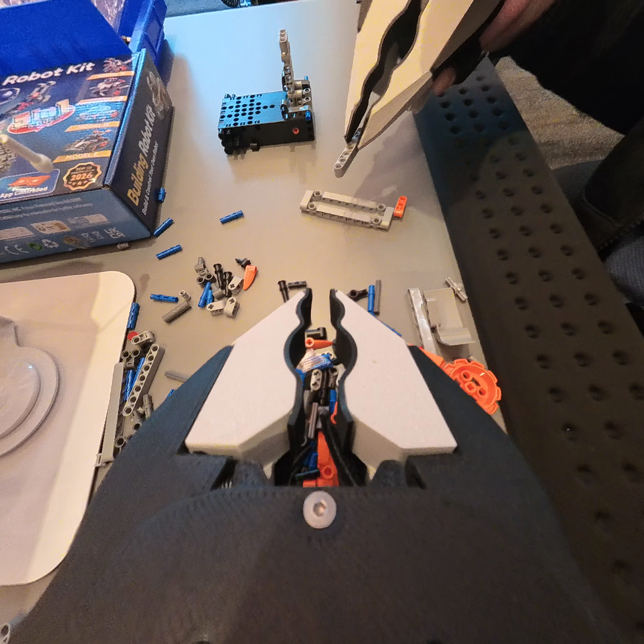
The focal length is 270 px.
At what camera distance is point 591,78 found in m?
0.247

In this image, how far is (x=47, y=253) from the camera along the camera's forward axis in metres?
0.267

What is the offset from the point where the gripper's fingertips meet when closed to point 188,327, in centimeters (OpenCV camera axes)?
(-11.4, 2.0, 7.7)

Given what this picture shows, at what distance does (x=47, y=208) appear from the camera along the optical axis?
226mm

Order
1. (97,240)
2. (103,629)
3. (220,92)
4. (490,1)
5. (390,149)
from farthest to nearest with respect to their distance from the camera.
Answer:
(220,92) > (390,149) > (97,240) > (490,1) > (103,629)

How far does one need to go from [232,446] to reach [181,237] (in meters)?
0.263

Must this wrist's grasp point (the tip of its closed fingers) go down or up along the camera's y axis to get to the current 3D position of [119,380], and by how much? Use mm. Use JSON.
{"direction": "down", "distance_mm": 60}

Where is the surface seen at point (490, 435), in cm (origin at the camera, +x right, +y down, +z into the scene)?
(4.1, 2.8, 6.6)

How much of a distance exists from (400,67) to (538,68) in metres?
0.175

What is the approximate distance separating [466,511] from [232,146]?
368 mm

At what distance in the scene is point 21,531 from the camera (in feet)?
0.576

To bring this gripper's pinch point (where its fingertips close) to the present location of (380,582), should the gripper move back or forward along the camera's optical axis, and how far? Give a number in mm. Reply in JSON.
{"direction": "back", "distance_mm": 111}

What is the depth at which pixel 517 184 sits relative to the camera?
23.8 centimetres

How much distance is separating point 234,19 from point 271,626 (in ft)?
2.254

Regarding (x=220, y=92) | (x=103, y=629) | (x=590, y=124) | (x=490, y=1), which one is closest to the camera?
(x=103, y=629)

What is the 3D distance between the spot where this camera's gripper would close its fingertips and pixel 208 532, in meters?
0.119

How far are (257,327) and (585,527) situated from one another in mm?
201

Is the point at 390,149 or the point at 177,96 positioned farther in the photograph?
the point at 177,96

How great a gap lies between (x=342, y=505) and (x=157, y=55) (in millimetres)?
552

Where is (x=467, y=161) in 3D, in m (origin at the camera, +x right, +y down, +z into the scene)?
(0.137, -0.152, 0.255)

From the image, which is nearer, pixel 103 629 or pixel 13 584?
pixel 103 629

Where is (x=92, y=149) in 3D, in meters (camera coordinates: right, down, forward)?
(-0.202, -0.152, 0.237)

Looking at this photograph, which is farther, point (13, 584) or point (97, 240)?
point (97, 240)

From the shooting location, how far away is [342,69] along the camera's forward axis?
14.32 inches

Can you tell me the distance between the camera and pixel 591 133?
4.197 ft

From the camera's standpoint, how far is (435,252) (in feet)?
0.789

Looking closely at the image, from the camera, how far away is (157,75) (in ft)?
1.055
